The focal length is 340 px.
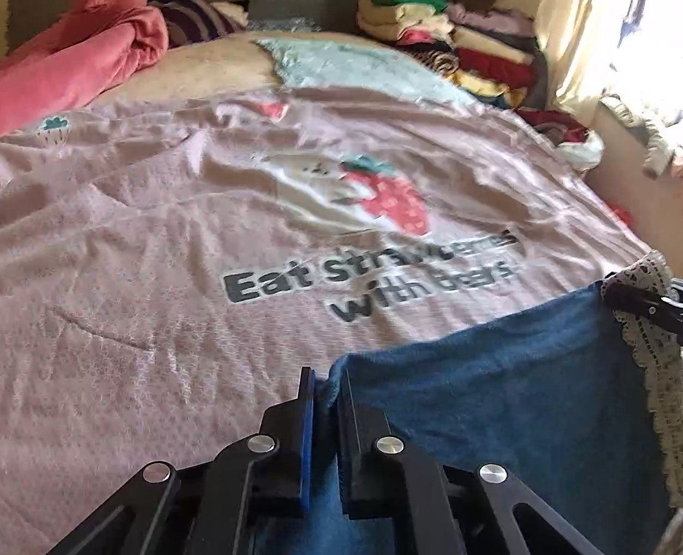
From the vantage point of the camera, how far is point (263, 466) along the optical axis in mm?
67

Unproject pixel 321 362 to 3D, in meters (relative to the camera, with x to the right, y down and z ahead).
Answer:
(-0.010, 0.045, 0.172)

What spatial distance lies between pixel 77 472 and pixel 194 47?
121.1 centimetres

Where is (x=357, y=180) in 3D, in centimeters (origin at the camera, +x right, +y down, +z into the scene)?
(1.5, -8.8, 29.7)

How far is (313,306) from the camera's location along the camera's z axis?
19.5 centimetres

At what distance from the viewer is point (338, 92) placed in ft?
1.597

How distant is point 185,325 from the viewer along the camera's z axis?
16.8 cm

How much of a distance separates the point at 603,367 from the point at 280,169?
30.9 cm

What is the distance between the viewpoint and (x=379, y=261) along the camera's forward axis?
0.229m

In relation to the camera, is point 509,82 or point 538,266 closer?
point 538,266

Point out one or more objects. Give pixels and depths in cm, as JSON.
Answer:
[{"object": "blue pants", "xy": [491, 373], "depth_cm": 17.1}]

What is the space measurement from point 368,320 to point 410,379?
48 mm

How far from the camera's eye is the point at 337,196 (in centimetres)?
27.3

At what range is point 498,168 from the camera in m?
0.409

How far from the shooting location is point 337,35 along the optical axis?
1297 millimetres

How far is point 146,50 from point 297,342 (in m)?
0.880

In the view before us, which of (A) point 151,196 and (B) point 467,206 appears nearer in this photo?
(A) point 151,196

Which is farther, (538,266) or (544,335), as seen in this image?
(538,266)
